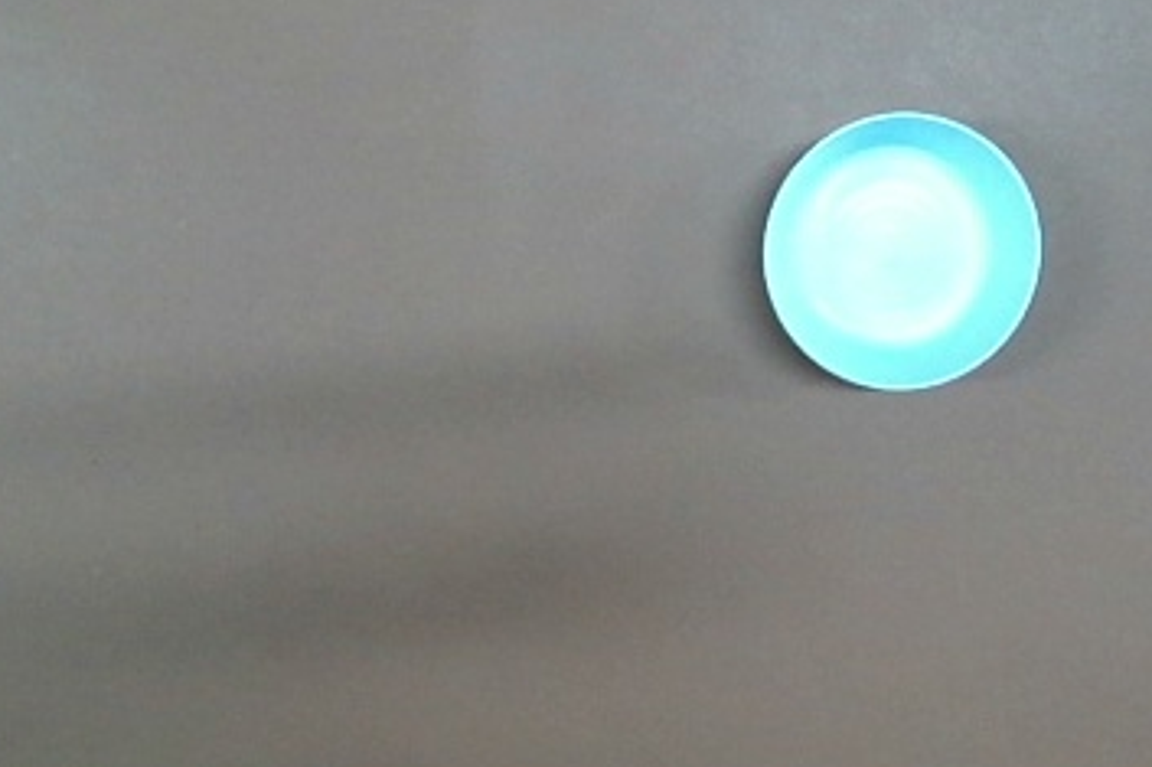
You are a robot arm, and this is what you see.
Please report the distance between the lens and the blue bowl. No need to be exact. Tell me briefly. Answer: It's about 58 centimeters away.
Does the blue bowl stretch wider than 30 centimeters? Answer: no
